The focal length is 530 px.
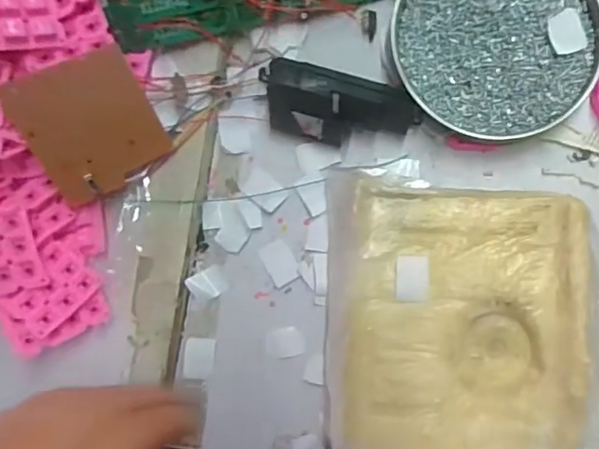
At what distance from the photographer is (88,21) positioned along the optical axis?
36.4 centimetres

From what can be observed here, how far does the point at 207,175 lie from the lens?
15.35 inches

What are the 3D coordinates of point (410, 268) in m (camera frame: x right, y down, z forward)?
(0.072, 0.029, 0.334)

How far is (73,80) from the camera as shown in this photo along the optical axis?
0.349 m

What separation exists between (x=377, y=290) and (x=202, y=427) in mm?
157

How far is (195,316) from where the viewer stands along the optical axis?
380 mm

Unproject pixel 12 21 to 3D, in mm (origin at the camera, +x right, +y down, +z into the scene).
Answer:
(-155, -110, 346)

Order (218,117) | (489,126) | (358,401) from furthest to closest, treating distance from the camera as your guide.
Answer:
(218,117) > (489,126) > (358,401)

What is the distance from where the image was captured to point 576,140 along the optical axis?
0.349 m

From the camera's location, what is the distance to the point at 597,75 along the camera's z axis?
1.087ft

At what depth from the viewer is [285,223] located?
37.9 cm

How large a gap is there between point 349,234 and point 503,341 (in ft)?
0.408

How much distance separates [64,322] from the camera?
36.2cm

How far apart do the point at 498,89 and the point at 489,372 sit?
0.191 m

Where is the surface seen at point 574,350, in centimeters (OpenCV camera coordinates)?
(16.8, 7.7, 29.6)

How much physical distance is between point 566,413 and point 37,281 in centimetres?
33.9

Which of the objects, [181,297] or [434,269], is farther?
[181,297]

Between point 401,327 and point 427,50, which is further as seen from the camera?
point 427,50

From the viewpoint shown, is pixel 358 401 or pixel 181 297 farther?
pixel 181 297

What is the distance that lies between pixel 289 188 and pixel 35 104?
0.152m

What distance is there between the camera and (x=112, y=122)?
1.207 feet

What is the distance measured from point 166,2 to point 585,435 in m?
0.376

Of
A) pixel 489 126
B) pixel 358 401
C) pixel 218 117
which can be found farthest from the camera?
pixel 218 117
